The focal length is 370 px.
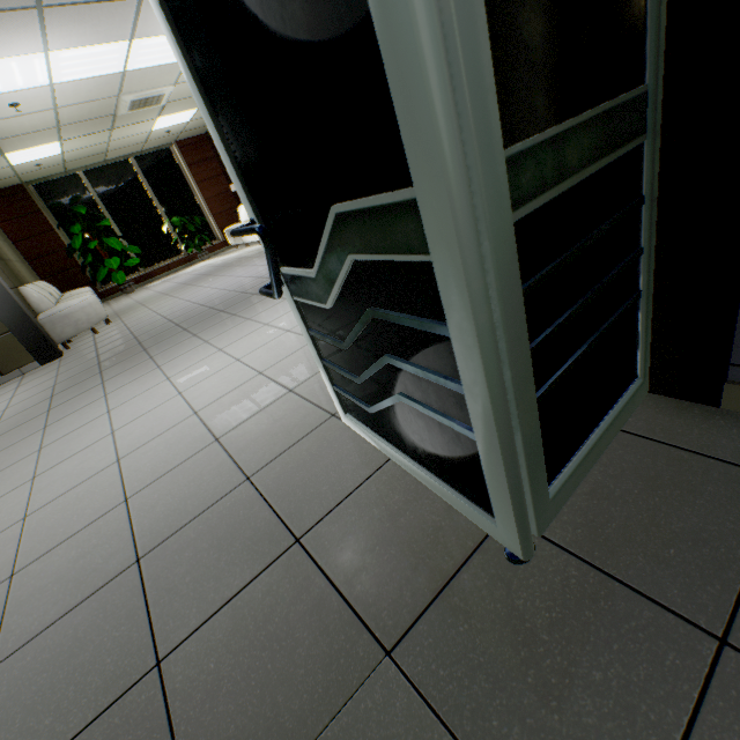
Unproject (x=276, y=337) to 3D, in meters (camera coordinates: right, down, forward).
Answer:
(-0.81, -0.29, 3.23)

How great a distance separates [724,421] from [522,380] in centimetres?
87

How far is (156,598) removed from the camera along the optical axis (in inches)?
50.8

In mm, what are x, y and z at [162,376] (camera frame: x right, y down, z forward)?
(-1871, 57, 3336)

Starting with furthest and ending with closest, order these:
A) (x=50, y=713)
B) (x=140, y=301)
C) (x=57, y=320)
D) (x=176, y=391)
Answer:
(x=140, y=301) > (x=57, y=320) > (x=176, y=391) > (x=50, y=713)

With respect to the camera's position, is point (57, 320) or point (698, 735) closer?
point (698, 735)

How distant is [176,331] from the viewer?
468 centimetres

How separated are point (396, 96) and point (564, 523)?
1.11 metres

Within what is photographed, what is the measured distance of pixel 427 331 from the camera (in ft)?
2.61

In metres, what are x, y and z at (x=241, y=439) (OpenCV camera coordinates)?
(-0.69, 0.38, 1.99)

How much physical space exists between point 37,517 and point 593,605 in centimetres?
259

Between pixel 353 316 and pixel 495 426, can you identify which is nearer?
pixel 495 426

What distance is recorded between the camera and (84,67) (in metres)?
5.08

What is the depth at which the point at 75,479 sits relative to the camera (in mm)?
2219

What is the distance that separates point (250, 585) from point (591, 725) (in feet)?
3.15

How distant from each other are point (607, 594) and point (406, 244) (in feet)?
3.06

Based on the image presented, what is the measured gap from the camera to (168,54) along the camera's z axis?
18.4 ft

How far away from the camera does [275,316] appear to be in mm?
3799

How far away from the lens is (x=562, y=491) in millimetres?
1071

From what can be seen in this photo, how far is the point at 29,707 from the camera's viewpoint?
110 cm

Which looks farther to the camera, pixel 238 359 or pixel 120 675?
pixel 238 359

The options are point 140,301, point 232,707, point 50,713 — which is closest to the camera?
point 232,707

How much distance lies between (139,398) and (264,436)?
1740 millimetres
